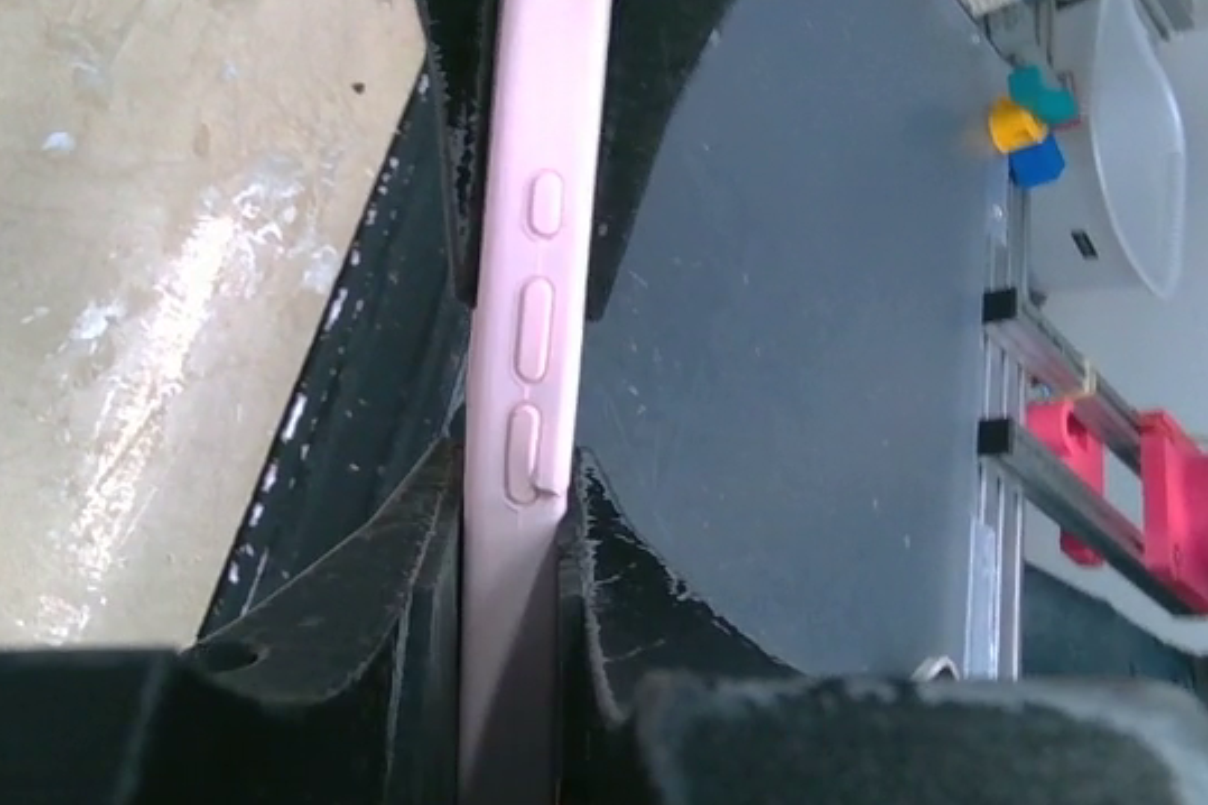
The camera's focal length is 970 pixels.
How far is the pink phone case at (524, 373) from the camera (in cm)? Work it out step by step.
Real size ~ 1.2 cm
Edge pixels: (468, 369), (578, 377)
Size in pixels = sqrt((578 - 468)**2 + (377 - 369)**2) = 110 px
Distance from the camera = focal length * real size / size in pixels = 970 * 1.2 / 110 = 10.6 cm
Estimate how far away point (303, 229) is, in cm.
36.8
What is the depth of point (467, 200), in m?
0.134
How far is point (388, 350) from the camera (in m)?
0.381
